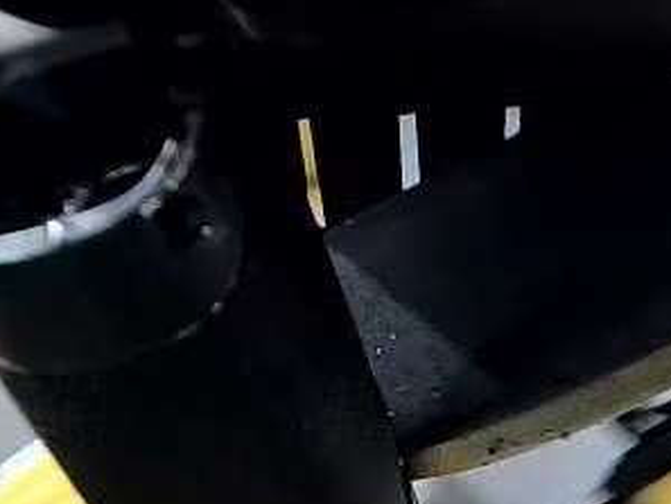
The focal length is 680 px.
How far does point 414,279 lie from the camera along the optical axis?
0.267ft

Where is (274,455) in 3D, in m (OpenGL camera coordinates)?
(-0.006, -0.021, -0.067)

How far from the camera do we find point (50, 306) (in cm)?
5.9

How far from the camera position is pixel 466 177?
3.23 inches

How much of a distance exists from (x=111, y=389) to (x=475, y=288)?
0.136 ft

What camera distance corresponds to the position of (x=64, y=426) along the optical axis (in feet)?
0.216

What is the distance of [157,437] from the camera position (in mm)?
66

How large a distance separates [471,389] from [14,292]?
0.155 feet

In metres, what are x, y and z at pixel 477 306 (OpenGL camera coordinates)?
(0.017, -0.006, -0.079)

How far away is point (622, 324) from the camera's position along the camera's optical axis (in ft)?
0.246

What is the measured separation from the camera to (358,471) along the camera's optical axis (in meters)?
0.072

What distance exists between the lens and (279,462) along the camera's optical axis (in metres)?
0.068

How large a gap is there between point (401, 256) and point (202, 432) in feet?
0.104

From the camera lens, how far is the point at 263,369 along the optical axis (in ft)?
0.211

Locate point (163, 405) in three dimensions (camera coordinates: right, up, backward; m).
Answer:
(-0.016, -0.015, -0.065)
